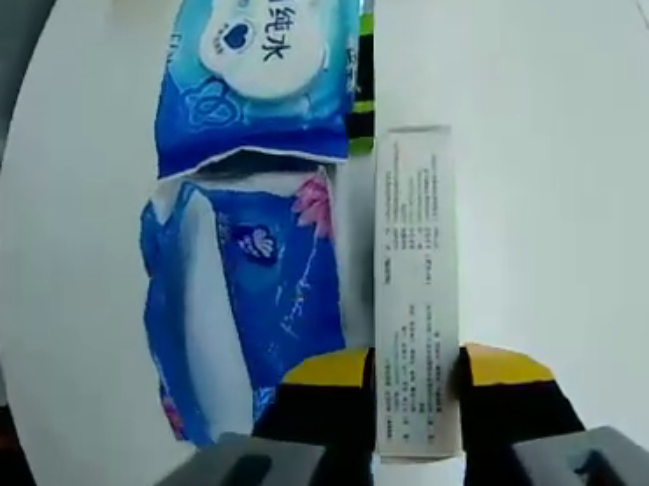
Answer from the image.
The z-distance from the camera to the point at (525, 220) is 17.3 cm.
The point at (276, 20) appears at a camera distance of 16.8 cm.
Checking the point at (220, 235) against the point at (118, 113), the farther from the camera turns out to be the point at (118, 113).
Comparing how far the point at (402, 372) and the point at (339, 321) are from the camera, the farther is the point at (339, 321).
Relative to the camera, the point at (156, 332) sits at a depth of 14.0 cm.
